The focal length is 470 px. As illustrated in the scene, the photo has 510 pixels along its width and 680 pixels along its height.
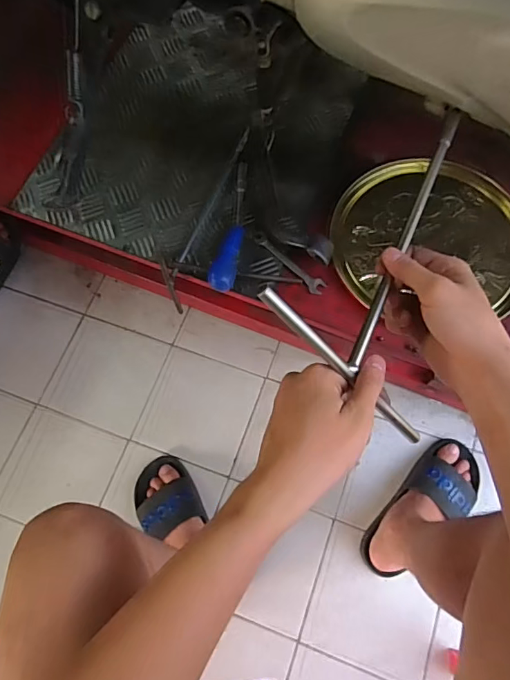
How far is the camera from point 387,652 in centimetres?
73.6

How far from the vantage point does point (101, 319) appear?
3.206 ft

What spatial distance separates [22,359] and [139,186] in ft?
1.580

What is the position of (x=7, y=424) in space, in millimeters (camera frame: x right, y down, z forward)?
(-473, 162, 905)

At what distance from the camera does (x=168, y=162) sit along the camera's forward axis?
70.8 centimetres

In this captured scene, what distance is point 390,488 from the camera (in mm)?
824

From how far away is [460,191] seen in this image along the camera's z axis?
663mm

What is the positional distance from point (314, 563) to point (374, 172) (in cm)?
63.4

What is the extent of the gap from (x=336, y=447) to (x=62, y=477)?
2.325 feet

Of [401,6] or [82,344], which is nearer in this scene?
[401,6]

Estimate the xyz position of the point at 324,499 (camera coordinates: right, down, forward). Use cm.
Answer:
(12.3, 28.3, 83.9)

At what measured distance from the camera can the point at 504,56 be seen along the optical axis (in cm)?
37.5

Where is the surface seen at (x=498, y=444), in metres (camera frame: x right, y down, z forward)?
(0.167, 0.071, 0.324)

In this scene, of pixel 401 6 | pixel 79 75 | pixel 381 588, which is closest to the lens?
pixel 401 6

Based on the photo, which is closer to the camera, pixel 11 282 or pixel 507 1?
pixel 507 1

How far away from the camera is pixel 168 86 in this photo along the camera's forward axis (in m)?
0.763

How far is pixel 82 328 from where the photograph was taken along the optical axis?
3.196ft

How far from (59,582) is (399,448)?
0.649 meters

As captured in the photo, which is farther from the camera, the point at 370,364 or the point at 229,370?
the point at 229,370

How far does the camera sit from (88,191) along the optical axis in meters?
0.679

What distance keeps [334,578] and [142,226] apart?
25.32 inches

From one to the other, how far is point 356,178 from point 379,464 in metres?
0.485

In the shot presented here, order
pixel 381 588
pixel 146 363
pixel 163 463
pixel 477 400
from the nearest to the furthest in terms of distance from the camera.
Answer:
pixel 477 400 → pixel 381 588 → pixel 163 463 → pixel 146 363
